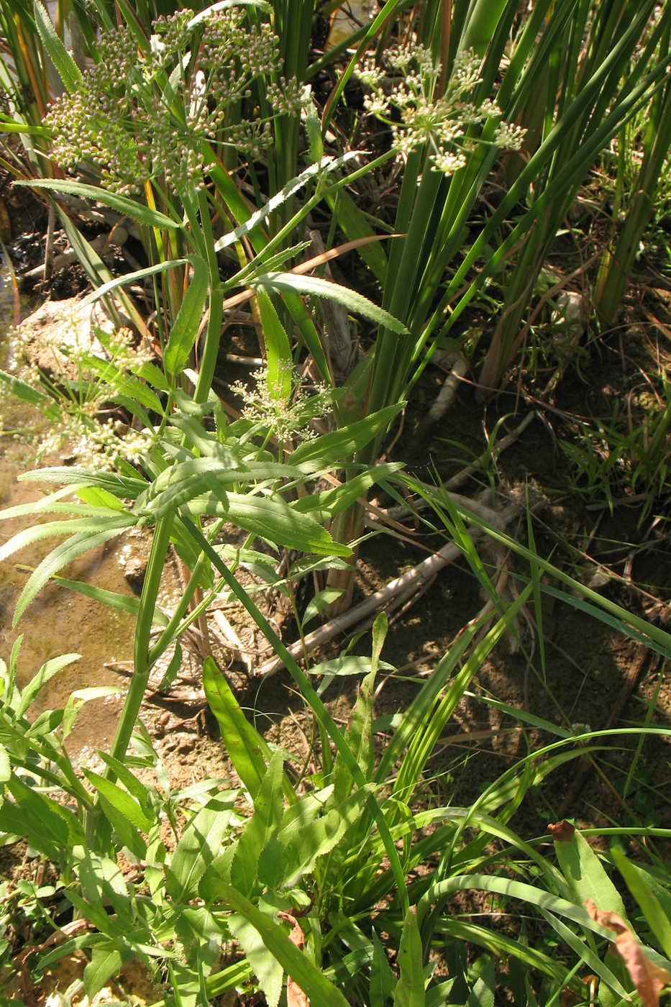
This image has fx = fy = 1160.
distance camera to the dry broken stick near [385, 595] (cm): 93.0
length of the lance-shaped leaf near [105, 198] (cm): 8.9
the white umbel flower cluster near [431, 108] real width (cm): 6.6
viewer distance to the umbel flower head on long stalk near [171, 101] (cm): 58.9
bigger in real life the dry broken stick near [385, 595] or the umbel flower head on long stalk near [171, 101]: dry broken stick
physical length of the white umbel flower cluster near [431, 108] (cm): 9.5
